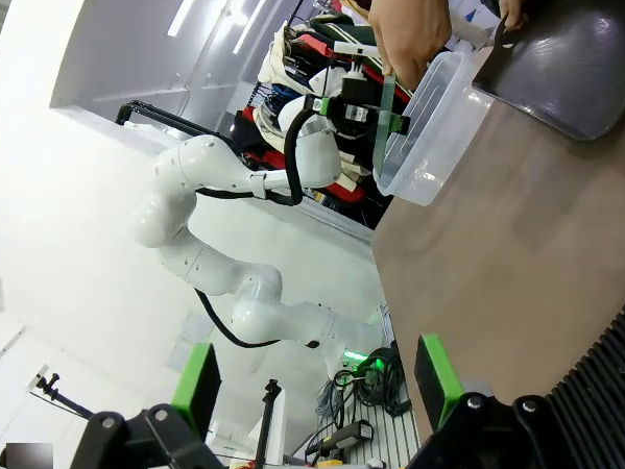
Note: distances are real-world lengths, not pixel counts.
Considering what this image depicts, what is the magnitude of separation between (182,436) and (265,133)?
2019 millimetres

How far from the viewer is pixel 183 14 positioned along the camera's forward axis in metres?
2.768

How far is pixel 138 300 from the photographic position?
7.112 ft

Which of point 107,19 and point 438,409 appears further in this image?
point 107,19

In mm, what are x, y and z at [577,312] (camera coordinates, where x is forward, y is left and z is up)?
(293, -255, -74)

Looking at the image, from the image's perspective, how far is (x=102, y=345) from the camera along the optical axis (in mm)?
2362

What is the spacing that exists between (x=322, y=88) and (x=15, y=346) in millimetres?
3023

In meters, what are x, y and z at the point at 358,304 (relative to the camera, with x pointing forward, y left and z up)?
(2.085, -0.259, -0.397)

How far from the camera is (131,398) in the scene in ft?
8.004

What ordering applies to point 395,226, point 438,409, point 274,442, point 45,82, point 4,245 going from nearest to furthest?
point 438,409 < point 395,226 < point 274,442 < point 45,82 < point 4,245

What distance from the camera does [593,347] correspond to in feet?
0.801

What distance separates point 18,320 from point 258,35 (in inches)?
205.76

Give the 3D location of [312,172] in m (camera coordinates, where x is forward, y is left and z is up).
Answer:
(0.646, 0.000, 0.108)

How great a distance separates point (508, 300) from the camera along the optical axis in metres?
0.403

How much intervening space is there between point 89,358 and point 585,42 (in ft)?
10.456

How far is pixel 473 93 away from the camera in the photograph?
627 mm

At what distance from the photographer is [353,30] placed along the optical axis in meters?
1.649

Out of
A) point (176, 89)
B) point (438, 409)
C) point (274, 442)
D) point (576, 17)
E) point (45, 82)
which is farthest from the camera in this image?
point (176, 89)

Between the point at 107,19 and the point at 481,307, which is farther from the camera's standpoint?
the point at 107,19

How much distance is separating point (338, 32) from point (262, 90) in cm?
59.6

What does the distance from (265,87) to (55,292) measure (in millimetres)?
2009

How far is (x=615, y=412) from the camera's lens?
0.627ft

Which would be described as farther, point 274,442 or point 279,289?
point 274,442
